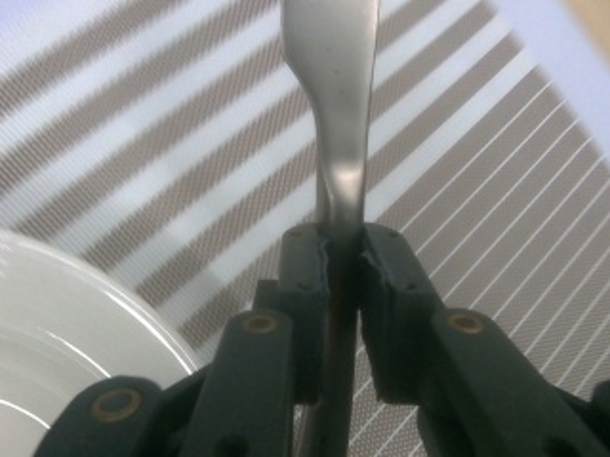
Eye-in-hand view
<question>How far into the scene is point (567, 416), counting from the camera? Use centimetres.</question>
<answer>The camera is 4.9 cm from point (567, 416).</answer>
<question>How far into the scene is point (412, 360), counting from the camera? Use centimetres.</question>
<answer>The camera is 7.4 cm from point (412, 360).</answer>
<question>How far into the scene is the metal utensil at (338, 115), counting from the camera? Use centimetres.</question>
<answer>The camera is 8.5 cm from the metal utensil at (338, 115).</answer>
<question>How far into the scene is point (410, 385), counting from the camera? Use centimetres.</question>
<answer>The camera is 7.5 cm from point (410, 385).</answer>
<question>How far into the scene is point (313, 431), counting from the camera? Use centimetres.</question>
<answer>The camera is 9.8 cm from point (313, 431).</answer>
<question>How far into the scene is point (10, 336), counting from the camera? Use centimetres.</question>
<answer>The camera is 13.3 cm from point (10, 336).</answer>
